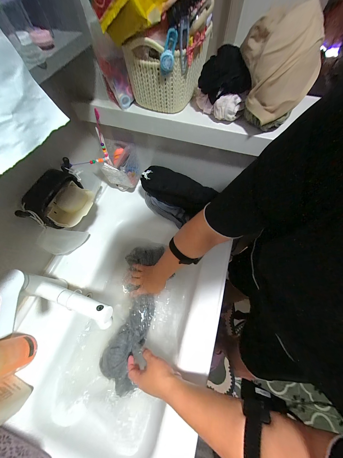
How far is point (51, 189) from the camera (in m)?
0.344
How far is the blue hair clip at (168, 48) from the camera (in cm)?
26.3
